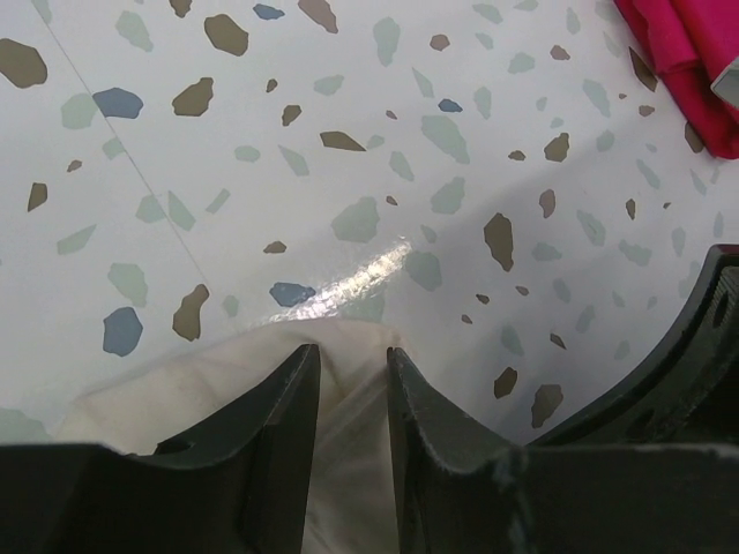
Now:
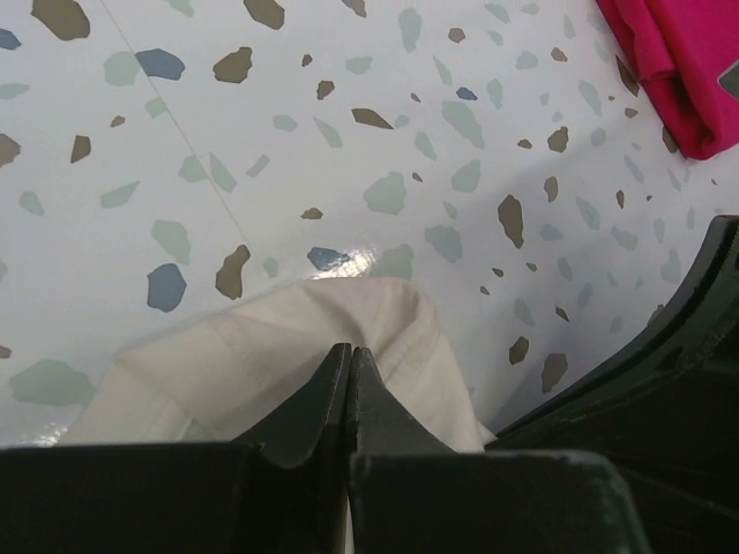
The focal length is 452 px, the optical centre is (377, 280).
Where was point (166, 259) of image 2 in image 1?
[123, 302]
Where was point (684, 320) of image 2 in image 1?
[668, 368]
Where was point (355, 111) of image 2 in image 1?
[323, 135]
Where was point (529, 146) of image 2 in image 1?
[522, 157]
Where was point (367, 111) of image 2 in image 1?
[337, 134]
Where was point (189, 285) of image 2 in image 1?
[146, 328]
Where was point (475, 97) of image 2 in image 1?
[459, 108]
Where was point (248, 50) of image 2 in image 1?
[209, 80]
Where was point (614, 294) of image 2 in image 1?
[621, 316]
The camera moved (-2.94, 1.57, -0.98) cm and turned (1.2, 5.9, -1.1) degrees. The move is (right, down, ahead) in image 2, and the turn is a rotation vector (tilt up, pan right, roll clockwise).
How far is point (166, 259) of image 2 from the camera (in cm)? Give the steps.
Same point in image 1: (123, 302)
Lens distortion: small
With the camera's turn undone = (123, 302) rotated by (-1.2, -5.9, 1.1) degrees = (57, 308)
Shift in x = 57 - 166 = -109 px
Pixels from centre = 57 - 377 = -320 px
Depth = (focal length * move right - pixels from centre * move ahead) / shift = (452 * (-2.94) - (-320) * (-0.98)) / (-109) = (-1328.88 - 313.6) / (-109) = -1642.48 / (-109) = 15.1 cm
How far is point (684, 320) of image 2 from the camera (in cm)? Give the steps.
Same point in image 1: (668, 368)
Lens distortion: small
With the camera's turn undone = (668, 368) rotated by (-1.2, -5.9, 1.1) degrees = (605, 377)
Shift in x = 605 - 684 = -79 px
Pixels from centre = 605 - 377 = 228 px
Depth = (focal length * move right - pixels from centre * move ahead) / shift = (452 * (-2.94) - 228 * (-0.98)) / (-79) = (-1328.88 - (-223.44)) / (-79) = -1105.44 / (-79) = 14.0 cm
